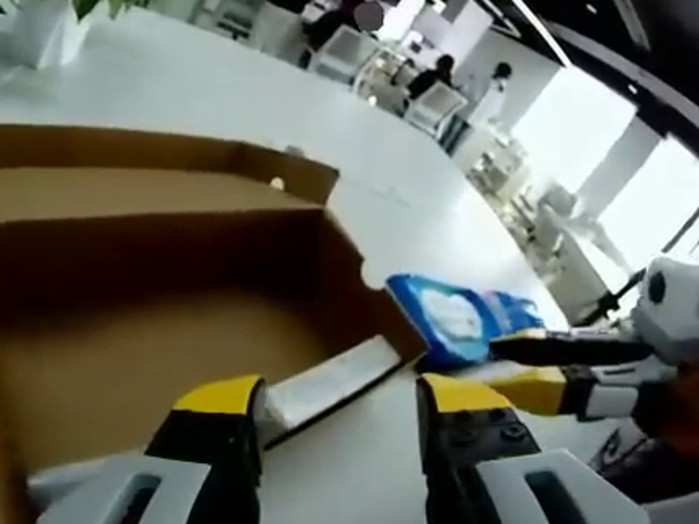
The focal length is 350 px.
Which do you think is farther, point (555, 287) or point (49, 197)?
point (555, 287)

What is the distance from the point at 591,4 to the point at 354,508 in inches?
202.76

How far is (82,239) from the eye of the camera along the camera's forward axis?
0.533 feet

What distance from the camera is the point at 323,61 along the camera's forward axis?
2.407 meters

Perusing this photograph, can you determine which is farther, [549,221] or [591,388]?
[549,221]

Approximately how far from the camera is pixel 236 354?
10.11 inches

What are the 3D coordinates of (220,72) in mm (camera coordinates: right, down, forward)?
(-269, -386, 605)

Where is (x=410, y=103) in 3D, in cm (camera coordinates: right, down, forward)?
(57.1, -145.5, 295.4)

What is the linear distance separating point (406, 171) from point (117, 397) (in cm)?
73.3

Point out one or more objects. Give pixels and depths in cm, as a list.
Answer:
- open brown cardboard shoe box (136,311): 22.6 cm

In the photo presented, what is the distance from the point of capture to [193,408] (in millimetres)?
84

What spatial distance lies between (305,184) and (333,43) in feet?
8.309

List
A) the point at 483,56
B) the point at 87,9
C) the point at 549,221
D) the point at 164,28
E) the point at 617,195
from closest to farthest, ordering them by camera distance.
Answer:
the point at 87,9, the point at 164,28, the point at 549,221, the point at 617,195, the point at 483,56

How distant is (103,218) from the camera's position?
0.539 ft

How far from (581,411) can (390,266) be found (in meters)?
0.335

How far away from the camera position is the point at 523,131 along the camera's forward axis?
4.872 metres

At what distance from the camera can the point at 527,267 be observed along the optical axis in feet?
2.728

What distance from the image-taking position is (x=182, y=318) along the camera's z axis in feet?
0.816
